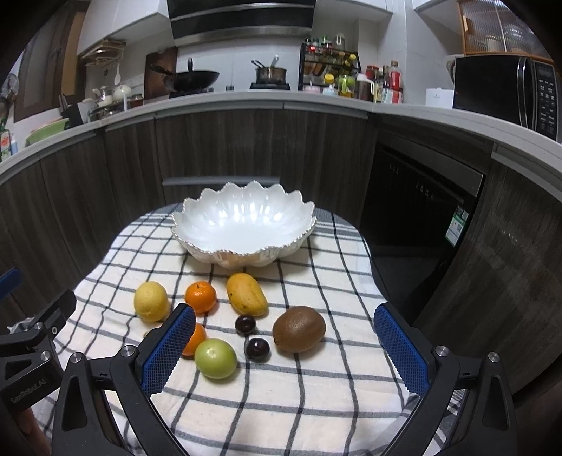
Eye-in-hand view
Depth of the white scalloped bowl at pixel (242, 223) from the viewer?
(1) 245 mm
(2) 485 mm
(2)
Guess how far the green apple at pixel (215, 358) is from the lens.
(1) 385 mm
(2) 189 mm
(2)
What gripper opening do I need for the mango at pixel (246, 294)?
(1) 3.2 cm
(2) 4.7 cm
(2)
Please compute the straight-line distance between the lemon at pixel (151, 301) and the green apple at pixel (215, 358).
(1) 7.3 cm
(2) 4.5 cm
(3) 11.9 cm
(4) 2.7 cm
(3)
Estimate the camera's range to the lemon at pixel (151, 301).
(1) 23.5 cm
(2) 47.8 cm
(1)
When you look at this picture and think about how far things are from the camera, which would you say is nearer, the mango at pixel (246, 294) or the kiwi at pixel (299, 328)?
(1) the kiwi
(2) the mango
(1)
